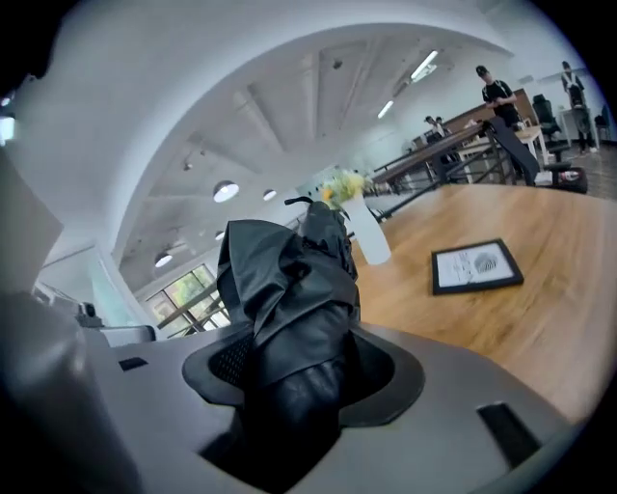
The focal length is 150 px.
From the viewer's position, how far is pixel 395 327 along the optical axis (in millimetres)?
250

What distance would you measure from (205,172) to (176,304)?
507.0 cm

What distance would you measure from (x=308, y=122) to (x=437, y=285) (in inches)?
229.18

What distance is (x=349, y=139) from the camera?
5259mm

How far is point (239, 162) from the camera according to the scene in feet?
12.957

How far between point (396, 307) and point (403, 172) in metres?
0.926

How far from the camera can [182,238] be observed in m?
3.987

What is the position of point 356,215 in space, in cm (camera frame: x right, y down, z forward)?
(16.0, -10.2, 45.5)

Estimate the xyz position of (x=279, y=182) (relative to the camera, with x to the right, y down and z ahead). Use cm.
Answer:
(-115.6, -264.0, 564.6)

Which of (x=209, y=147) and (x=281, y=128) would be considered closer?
(x=209, y=147)

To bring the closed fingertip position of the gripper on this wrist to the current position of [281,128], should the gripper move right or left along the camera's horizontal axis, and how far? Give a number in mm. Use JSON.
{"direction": "left", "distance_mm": 792}

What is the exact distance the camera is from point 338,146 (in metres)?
5.380

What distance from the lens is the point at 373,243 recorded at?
18.21 inches

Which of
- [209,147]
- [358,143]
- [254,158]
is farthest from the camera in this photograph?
[358,143]

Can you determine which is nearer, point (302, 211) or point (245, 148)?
point (245, 148)

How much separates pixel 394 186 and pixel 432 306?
15.398 feet

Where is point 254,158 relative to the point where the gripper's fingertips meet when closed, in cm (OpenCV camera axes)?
(-176.8, -300.3, 416.7)

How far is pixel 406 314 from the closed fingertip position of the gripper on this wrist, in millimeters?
283

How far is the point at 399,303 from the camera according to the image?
294mm

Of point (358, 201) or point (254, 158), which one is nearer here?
point (358, 201)

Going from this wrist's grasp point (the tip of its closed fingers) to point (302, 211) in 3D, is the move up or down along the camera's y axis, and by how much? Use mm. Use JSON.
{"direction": "up", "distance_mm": 1562}

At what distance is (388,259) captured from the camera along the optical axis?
1.518ft

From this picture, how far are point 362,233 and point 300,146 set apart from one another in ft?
20.597

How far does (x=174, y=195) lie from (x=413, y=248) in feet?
15.737

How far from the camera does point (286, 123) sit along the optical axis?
370.1 cm

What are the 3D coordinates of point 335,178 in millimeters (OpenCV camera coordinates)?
(91, -215, 431)

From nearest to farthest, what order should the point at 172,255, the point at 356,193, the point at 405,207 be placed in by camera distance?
the point at 356,193 < the point at 405,207 < the point at 172,255
